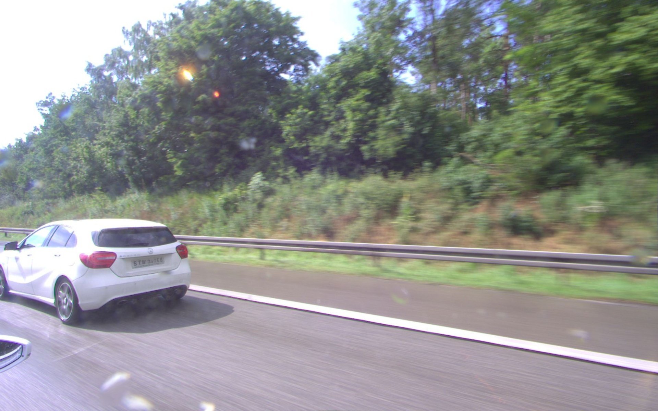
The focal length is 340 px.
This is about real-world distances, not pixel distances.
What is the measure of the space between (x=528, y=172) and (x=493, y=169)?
1.19m

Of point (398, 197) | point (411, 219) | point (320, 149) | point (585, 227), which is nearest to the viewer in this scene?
point (585, 227)

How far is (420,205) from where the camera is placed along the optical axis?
12.4m

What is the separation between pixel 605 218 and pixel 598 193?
896mm

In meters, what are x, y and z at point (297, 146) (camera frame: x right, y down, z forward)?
(-1.68, -3.37, 17.91)

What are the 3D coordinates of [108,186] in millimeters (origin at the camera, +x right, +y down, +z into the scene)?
(-20040, -2181, 30521)

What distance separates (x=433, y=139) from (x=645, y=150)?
24.6 ft

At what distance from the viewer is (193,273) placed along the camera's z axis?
16.9 feet

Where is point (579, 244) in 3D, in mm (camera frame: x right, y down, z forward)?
(6727, 841, 9065)

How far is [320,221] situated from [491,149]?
7537 mm

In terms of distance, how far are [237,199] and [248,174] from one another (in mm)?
2340

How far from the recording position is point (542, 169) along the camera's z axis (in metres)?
11.3

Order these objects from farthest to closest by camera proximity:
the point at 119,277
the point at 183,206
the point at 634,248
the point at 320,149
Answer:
the point at 183,206, the point at 320,149, the point at 634,248, the point at 119,277

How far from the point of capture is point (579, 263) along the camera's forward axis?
6.43m

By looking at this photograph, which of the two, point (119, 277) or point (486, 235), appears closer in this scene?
point (119, 277)

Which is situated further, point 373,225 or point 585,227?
point 373,225

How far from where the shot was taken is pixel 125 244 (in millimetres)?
4418

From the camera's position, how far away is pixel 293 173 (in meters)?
18.6

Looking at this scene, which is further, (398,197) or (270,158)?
(270,158)

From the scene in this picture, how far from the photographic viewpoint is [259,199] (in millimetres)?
16918

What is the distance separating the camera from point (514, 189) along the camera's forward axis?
11858 millimetres

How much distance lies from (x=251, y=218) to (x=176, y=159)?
28.9 ft

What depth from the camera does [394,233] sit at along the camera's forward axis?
1190cm
